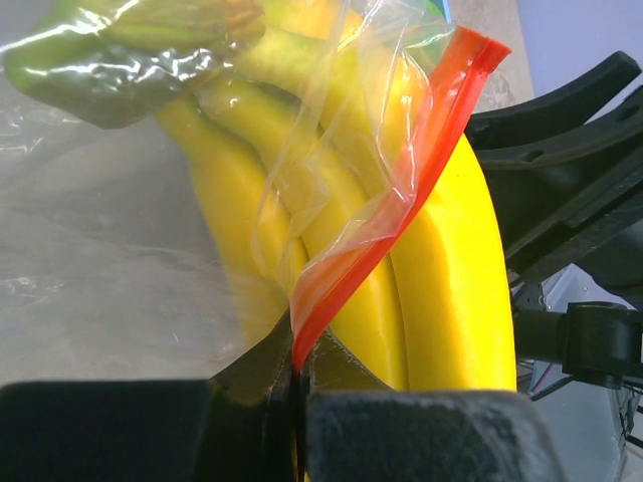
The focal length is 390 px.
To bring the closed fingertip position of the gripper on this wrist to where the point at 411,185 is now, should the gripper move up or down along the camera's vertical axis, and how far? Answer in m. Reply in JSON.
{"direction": "up", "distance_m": 0.041}

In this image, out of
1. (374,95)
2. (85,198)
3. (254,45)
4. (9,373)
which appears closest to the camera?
(374,95)

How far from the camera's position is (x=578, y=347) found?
42.1 cm

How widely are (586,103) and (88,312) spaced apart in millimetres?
272

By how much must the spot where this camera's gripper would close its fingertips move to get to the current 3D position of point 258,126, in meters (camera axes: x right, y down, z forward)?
(-0.018, -0.070, 0.000)

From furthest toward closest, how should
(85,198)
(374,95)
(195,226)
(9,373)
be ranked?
1. (195,226)
2. (85,198)
3. (9,373)
4. (374,95)

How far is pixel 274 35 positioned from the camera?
0.147 m

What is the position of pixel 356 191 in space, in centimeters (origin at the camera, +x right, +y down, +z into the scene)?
(1.0, -1.7, 12.7)

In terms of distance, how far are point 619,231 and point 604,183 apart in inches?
0.99

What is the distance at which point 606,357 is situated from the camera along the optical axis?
398 millimetres

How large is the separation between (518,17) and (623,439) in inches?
34.27

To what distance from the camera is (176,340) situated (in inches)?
9.41

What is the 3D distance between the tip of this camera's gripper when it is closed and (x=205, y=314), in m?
0.124

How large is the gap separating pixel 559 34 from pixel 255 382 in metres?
0.700

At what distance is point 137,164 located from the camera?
8.80 inches

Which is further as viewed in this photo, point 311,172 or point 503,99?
point 503,99

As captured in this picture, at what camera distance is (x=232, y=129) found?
0.516ft

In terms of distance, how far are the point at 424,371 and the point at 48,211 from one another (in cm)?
19.8

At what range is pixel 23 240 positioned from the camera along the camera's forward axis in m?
0.191

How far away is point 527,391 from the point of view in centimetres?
53.6

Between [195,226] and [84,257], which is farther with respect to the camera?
[195,226]

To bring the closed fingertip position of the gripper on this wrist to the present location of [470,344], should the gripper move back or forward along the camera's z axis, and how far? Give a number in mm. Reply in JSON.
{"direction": "back", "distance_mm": 27}

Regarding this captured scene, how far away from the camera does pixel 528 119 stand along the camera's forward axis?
0.196 m

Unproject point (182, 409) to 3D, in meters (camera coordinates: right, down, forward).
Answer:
(-0.012, 0.013, 0.032)

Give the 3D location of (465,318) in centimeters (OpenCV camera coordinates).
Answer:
(4.3, 2.3, 12.1)

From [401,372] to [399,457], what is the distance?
0.346 feet

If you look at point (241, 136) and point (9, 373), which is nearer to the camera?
point (241, 136)
